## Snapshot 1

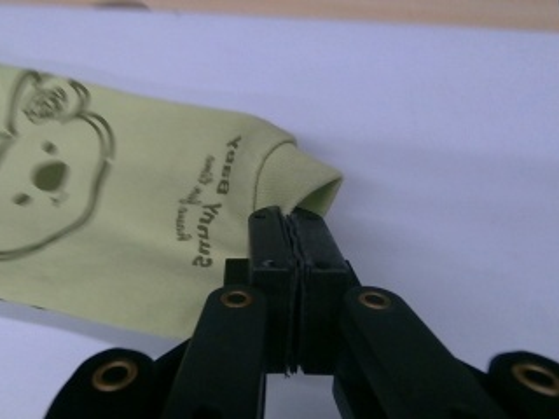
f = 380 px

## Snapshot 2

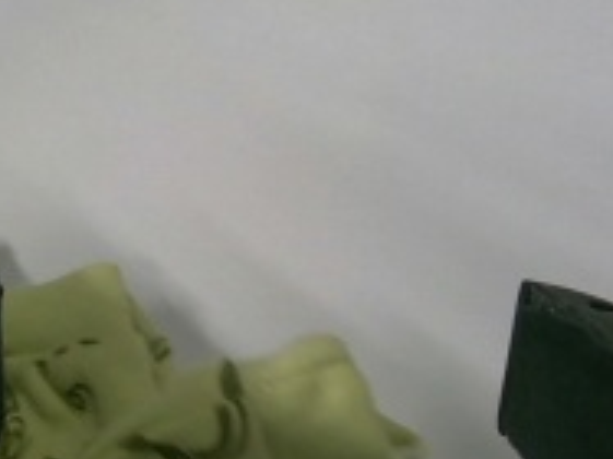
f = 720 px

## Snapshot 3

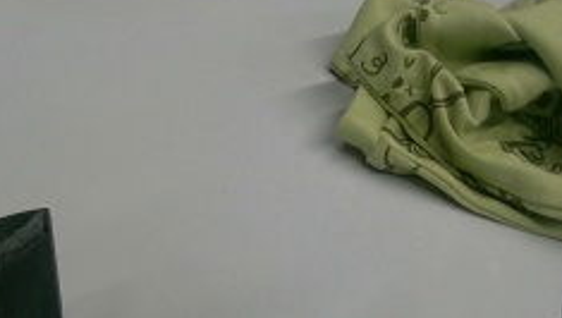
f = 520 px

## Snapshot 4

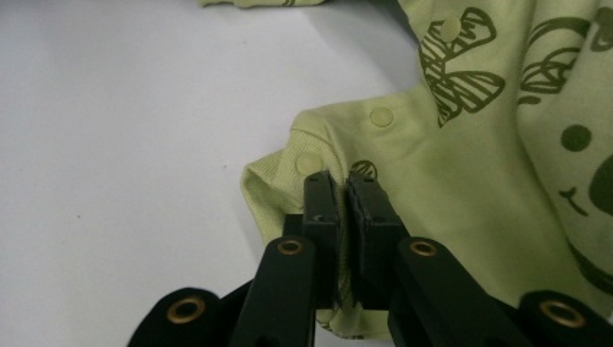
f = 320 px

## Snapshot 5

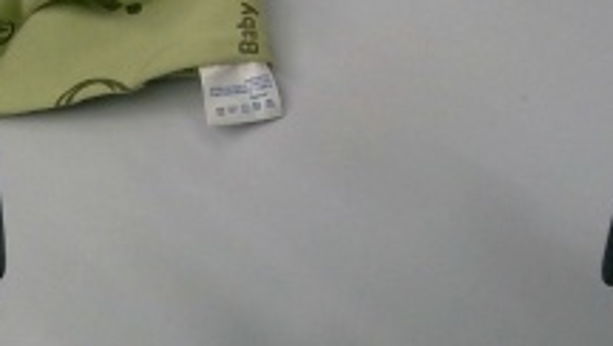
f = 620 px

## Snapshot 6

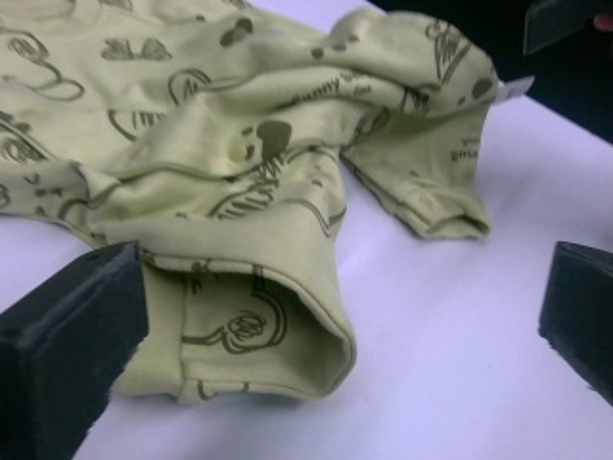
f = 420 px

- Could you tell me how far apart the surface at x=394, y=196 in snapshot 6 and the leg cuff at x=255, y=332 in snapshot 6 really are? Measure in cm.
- Roughly 13.4 centimeters.
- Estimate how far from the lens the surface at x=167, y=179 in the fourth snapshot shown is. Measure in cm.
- 14.8 centimeters, roughly.
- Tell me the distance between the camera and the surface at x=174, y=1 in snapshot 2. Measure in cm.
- 30.1 centimeters or so.
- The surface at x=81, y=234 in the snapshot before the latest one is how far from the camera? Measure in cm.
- It's roughly 18.5 centimeters from the lens.
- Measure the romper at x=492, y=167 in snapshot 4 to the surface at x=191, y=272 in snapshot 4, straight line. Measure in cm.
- That's roughly 11.9 centimeters.
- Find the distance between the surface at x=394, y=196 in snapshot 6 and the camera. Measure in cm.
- Around 25.5 centimeters.
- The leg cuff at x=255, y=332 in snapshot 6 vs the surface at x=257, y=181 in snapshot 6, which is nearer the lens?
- The leg cuff at x=255, y=332 in snapshot 6 is nearer the lens.
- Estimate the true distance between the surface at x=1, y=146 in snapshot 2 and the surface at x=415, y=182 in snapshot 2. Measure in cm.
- That's roughly 17.1 centimeters.
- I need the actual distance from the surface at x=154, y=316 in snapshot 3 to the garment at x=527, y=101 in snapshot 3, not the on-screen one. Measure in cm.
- Estimated: 19.0 centimeters.
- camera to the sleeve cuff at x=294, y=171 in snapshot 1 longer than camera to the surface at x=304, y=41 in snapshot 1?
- no
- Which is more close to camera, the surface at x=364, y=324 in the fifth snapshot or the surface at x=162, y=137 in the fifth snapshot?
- Pretty sure it's the surface at x=364, y=324 in the fifth snapshot.
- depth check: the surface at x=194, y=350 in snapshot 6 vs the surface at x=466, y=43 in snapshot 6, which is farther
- The surface at x=466, y=43 in snapshot 6, I'd say.
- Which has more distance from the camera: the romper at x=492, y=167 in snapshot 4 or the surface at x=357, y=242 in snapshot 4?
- The romper at x=492, y=167 in snapshot 4, it's more distant.
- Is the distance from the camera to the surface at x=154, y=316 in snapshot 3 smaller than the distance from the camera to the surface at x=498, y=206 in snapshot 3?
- yes
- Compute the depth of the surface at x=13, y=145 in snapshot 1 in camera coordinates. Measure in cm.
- I'd estimate 15.1 centimeters.
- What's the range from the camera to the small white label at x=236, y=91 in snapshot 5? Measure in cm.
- Depth: 19.9 centimeters.
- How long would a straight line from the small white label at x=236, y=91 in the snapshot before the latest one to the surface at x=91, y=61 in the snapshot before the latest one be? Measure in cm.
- Around 5.5 centimeters, point to point.
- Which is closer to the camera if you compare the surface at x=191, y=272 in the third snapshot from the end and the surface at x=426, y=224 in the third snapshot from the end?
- The surface at x=426, y=224 in the third snapshot from the end is closer to the camera.
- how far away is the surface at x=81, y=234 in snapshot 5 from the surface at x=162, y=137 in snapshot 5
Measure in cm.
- Best guess: 4.1 centimeters.
